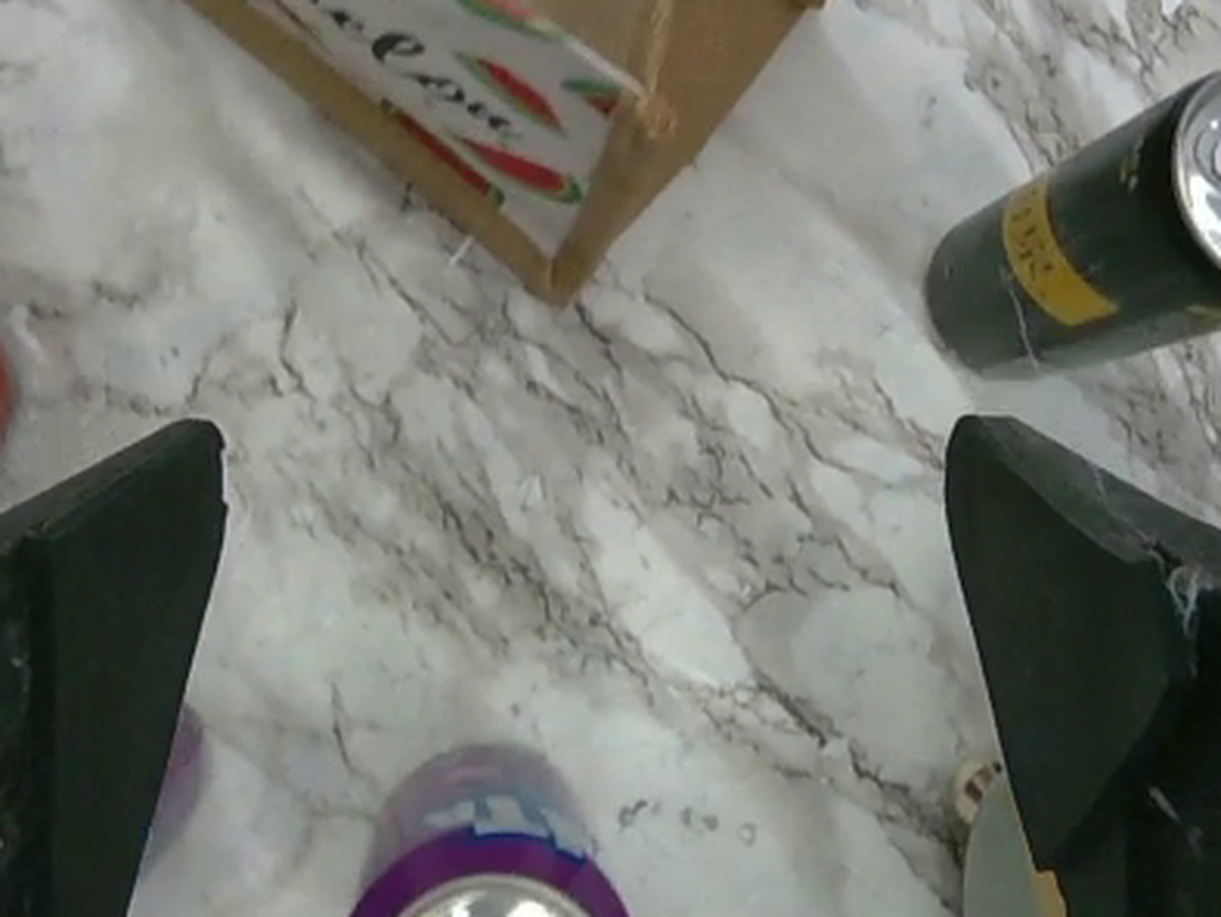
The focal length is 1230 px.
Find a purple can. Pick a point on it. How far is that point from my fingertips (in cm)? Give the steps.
Where the fingertips would meet: at (585, 437), depth ≈ 14.9 cm
Purple can: at (488, 915), depth ≈ 24.6 cm
Ahead = object depth - fingertip depth = 24.6 - 14.9 = 9.7 cm
Right of the fingertips ≈ -2.4 cm
Down from the fingertips ≈ 10.9 cm
Total distance = sqrt(ahead^2 + right^2 + down^2) = sqrt(9.7^2 + (-2.4)^2 + 10.9^2) = 14.8 cm
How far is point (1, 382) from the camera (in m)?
0.345
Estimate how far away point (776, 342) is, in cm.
39.1
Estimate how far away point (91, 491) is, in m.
0.115
